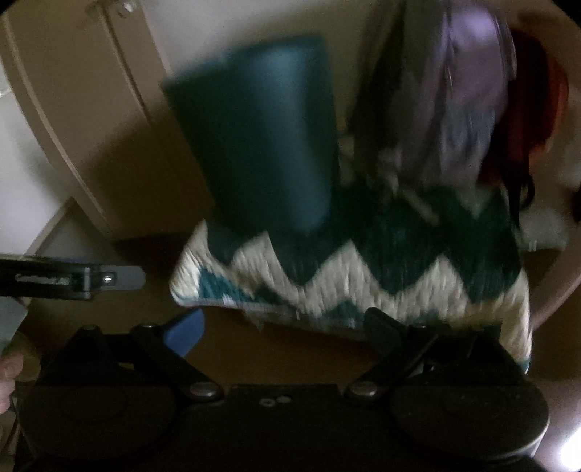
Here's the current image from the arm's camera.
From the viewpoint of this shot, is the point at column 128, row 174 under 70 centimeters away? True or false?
false
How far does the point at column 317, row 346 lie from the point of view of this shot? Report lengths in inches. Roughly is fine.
27 inches
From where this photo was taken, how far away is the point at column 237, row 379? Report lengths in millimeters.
665 millimeters
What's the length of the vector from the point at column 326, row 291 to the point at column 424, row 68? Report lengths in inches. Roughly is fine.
14 inches
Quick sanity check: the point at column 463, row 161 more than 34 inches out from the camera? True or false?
false
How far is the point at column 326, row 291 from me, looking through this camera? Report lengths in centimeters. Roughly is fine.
41 centimeters
